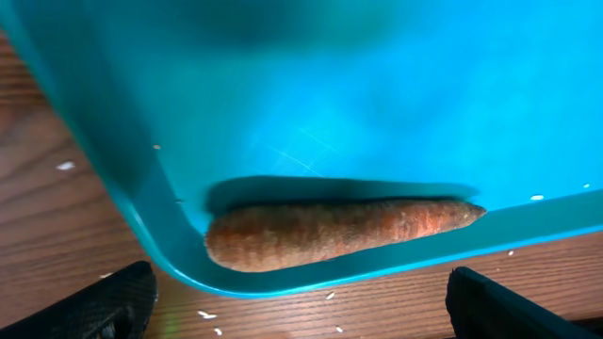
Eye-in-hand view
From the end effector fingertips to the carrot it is 1.4 inches.
